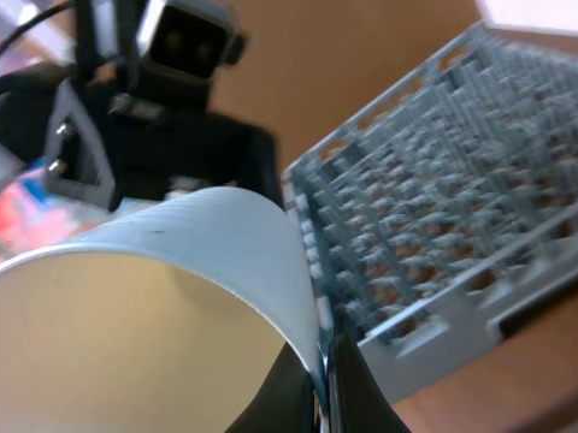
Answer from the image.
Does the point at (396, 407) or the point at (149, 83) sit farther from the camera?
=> the point at (396, 407)
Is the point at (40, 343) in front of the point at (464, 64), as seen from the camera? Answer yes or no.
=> yes
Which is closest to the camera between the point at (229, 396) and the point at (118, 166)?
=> the point at (229, 396)
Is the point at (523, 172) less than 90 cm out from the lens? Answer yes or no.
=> yes
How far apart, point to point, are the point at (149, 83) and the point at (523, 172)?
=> about 46.0 cm
